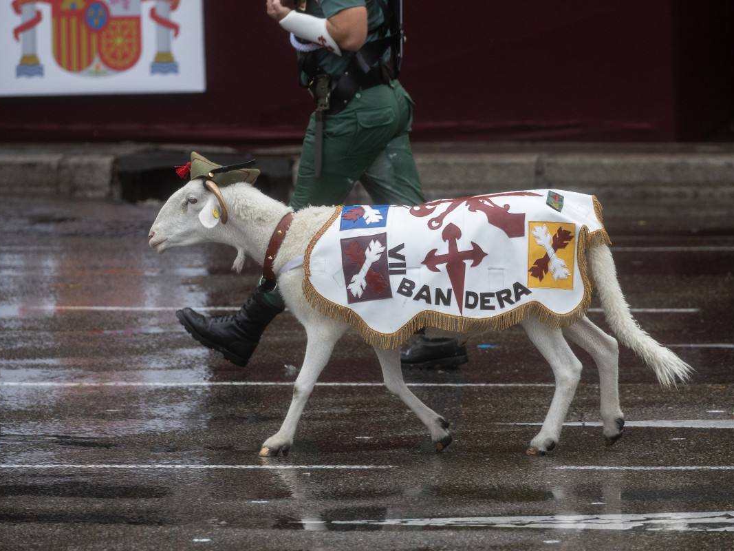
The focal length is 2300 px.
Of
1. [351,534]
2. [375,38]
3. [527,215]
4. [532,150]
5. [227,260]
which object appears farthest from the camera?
[532,150]

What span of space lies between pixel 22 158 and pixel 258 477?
19.9 m

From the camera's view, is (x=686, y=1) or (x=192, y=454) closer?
(x=192, y=454)

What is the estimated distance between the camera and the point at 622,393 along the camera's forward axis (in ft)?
38.5

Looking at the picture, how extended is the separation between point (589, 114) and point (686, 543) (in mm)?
22557

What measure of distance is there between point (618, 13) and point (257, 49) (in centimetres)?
512

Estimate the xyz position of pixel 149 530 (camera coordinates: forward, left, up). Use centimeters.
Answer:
(823, 78, -91)

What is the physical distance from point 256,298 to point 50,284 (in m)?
5.79

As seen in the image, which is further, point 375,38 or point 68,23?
point 68,23

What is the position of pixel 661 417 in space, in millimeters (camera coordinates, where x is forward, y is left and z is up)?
(10872, -1393, -672)

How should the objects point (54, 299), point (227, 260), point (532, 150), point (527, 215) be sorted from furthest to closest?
point (532, 150) > point (227, 260) > point (54, 299) > point (527, 215)

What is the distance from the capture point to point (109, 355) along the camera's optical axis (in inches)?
534

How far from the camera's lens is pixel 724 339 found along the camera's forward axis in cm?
1387

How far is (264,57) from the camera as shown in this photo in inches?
1236

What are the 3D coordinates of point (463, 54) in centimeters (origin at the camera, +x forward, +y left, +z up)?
(3033, -127, 292)

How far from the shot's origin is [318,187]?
12229mm

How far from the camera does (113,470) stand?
9618 mm

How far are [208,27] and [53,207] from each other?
6.01 m

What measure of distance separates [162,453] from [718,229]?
12711 mm

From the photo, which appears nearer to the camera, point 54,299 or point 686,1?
point 54,299

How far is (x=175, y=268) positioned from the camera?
18981 mm

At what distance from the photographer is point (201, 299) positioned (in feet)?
53.8

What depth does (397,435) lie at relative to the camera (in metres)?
10.5
